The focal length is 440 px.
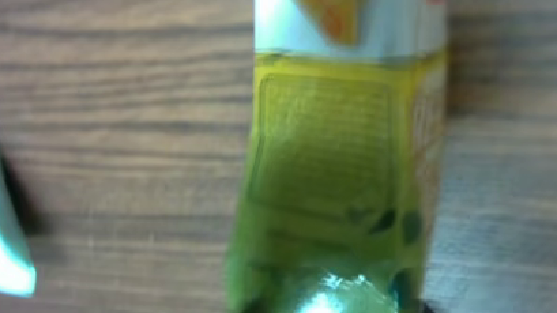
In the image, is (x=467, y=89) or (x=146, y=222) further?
(x=146, y=222)

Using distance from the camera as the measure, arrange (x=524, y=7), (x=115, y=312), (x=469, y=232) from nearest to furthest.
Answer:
(x=524, y=7) < (x=469, y=232) < (x=115, y=312)

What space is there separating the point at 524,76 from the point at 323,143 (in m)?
0.070

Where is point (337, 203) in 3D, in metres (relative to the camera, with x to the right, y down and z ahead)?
(0.011, 0.009, 0.084)

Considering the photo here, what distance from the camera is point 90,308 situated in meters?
0.195

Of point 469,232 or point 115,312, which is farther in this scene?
point 115,312

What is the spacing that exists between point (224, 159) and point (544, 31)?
0.104 meters

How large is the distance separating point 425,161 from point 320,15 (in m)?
0.035

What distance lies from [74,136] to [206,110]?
54 millimetres

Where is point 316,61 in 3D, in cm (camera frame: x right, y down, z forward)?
(0.7, -1.8, 8.3)

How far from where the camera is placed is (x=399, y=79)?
0.078 meters

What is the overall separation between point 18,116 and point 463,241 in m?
0.163

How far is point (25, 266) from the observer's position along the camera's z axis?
0.563 feet

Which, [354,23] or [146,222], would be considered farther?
[146,222]

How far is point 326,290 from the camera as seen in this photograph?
0.274 feet

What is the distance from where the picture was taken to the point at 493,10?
113 mm

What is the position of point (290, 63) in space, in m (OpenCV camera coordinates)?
(0.003, -0.018, 0.086)

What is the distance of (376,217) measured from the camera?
8.2 centimetres

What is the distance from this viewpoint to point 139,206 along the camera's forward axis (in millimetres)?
170

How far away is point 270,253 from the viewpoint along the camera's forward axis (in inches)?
3.53

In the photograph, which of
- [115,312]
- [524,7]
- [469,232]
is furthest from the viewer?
[115,312]

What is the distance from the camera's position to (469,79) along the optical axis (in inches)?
4.73
